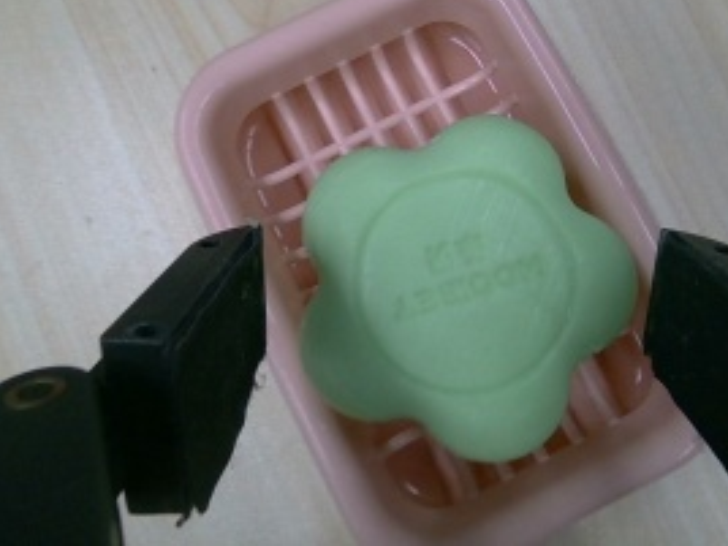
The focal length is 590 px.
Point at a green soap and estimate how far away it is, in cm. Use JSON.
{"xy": [476, 294], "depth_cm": 10.4}
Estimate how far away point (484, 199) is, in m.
0.105
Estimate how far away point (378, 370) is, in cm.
10.4
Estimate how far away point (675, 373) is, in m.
0.090
